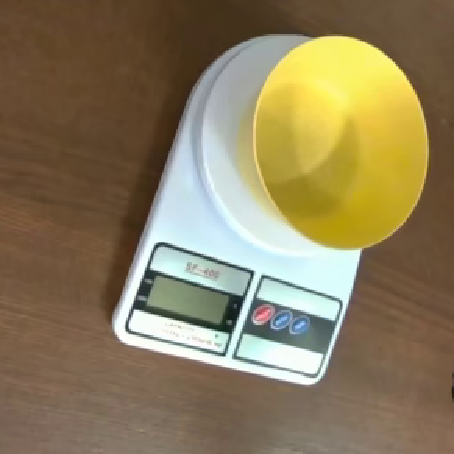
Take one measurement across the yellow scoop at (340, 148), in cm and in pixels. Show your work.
Real size: about 11.9 cm
Edge pixels: (327, 38), (353, 247)
Size in pixels = sqrt((353 - 327)^2 + (247 - 38)^2) = 211 px
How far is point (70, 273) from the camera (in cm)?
29.6
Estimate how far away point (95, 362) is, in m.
0.299
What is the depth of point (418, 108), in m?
0.305
